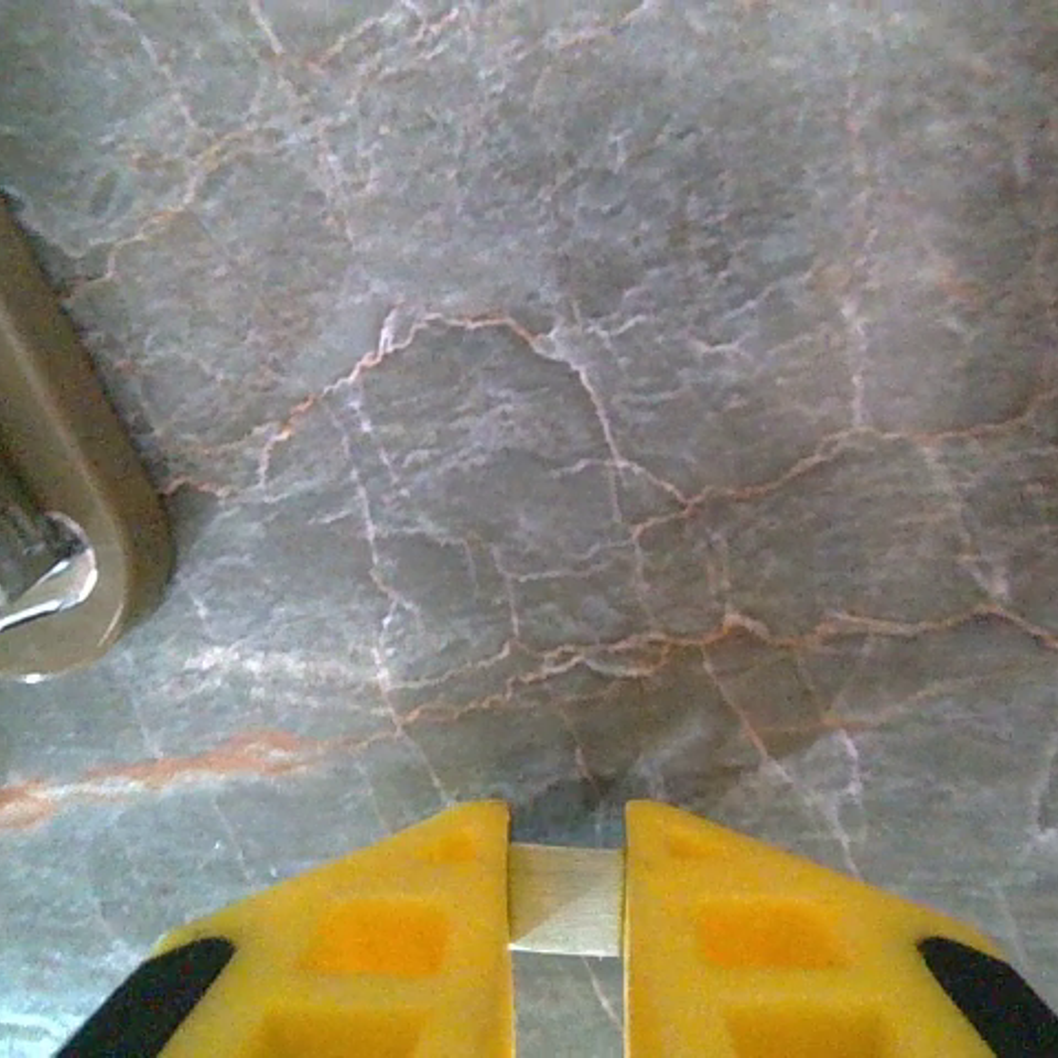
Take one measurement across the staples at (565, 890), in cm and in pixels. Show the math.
Actual size ≈ 1.2 cm
Opposite edges: (563, 954), (567, 846)
Apparent size = √((567 − 563)² + (954 − 846)²) = 108 px
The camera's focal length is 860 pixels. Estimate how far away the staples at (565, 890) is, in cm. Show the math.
Depth = focal length × actual size ÷ apparent size = 860 × 1.2 ÷ 108 = 9.6 cm
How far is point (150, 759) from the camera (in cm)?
9.8
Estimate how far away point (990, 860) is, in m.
0.095
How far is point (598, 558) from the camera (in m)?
0.087
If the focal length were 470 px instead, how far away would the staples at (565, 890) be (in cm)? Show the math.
Depth = focal length × actual size ÷ apparent size = 470 × 1.2 ÷ 108 = 5.2 cm
